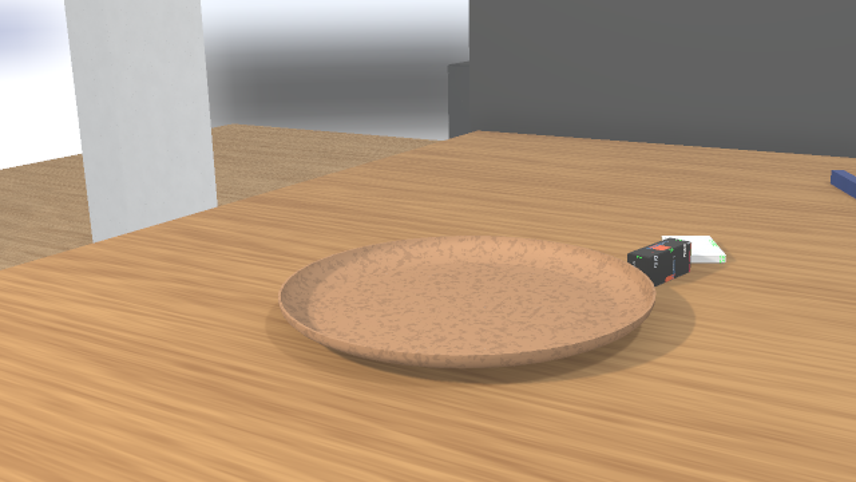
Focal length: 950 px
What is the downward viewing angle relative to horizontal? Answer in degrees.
~15 deg.

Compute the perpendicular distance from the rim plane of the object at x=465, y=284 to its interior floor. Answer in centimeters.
~1.4 centimeters.

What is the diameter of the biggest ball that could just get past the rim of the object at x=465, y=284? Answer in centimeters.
~22.0 centimeters.

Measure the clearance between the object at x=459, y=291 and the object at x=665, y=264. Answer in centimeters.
~0.6 centimeters.

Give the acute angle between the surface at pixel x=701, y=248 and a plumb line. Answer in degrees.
~89 deg.

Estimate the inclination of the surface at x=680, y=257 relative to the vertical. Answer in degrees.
~0 deg.

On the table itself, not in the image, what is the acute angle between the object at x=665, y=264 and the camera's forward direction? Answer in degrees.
~46 deg.

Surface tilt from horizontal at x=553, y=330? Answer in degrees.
~0 deg.

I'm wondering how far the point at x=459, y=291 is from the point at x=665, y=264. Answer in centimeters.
~13.7 centimeters.

